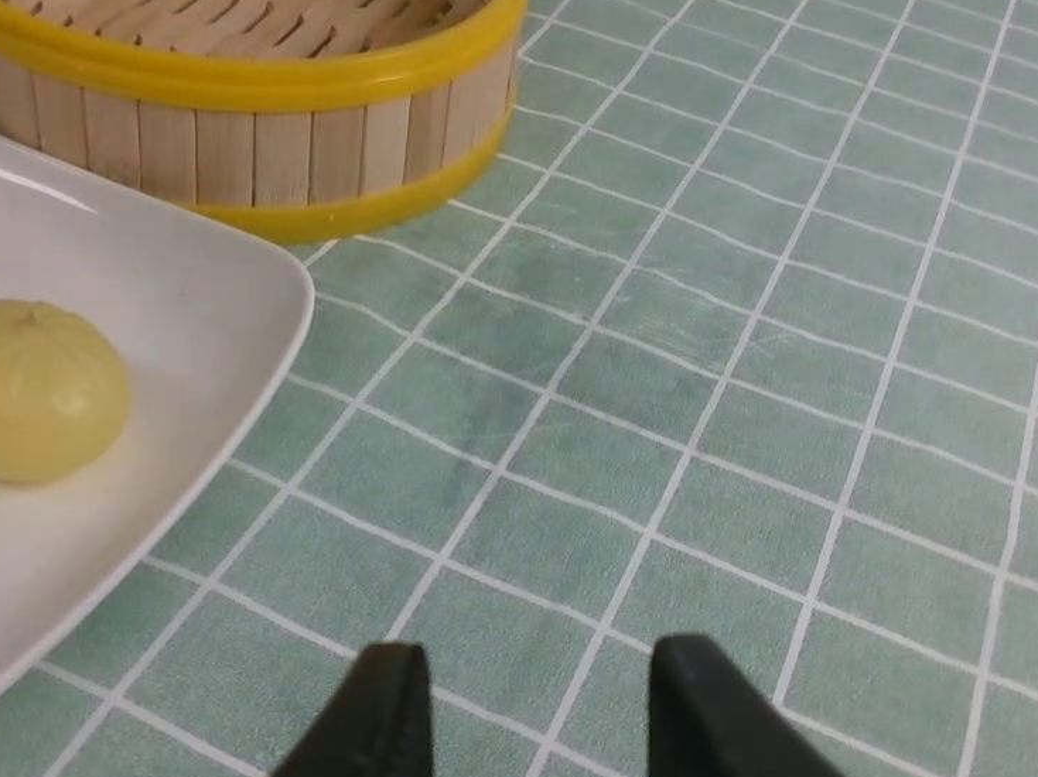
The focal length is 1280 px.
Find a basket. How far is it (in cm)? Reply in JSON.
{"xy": [229, 31], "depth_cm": 49.3}
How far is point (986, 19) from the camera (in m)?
0.661
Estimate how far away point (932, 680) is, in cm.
34.5
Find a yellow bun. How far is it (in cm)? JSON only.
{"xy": [16, 375], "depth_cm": 32.3}
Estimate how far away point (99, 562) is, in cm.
32.4
